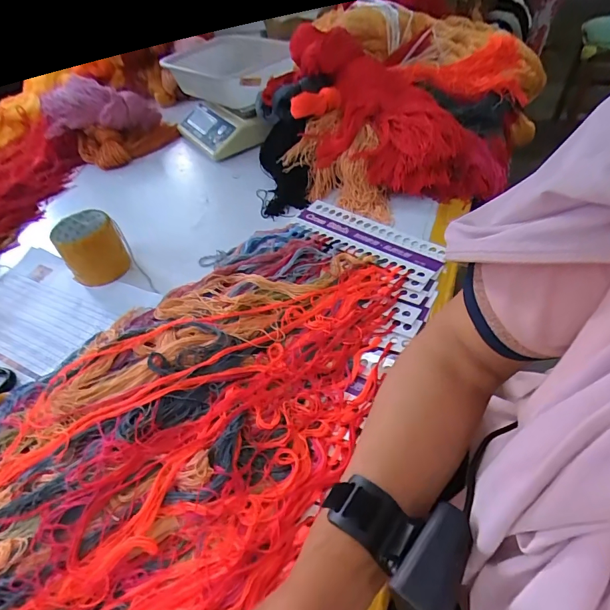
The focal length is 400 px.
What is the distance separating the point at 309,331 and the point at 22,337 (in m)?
0.405

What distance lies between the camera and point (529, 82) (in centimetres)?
80.4

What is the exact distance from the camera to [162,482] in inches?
14.11

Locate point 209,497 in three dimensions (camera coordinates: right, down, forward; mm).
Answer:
(-82, 165, 347)

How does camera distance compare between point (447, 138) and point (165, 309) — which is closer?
point (165, 309)

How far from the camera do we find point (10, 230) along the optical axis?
2.523ft

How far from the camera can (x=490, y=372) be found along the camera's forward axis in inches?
12.28

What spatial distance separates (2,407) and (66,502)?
188mm

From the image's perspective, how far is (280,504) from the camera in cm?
35.3

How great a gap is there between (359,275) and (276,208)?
233 millimetres

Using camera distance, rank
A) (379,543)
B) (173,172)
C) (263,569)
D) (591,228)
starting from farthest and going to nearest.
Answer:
1. (173,172)
2. (263,569)
3. (379,543)
4. (591,228)

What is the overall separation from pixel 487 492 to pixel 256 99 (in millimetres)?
817

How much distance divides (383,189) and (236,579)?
21.75 inches

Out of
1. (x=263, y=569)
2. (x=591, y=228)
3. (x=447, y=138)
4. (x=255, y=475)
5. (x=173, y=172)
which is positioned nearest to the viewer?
(x=591, y=228)

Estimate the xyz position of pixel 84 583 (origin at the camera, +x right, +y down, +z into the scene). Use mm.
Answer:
(-169, 213, 309)

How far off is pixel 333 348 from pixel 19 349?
0.426 meters

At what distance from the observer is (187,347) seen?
44.9 cm

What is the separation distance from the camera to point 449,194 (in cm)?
63.6

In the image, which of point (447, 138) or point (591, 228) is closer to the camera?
point (591, 228)

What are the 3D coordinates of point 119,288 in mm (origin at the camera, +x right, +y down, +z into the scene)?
(-276, -24, 601)

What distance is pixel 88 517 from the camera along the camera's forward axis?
34.3cm

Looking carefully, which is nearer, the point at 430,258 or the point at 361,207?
the point at 430,258

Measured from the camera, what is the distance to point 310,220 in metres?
0.640
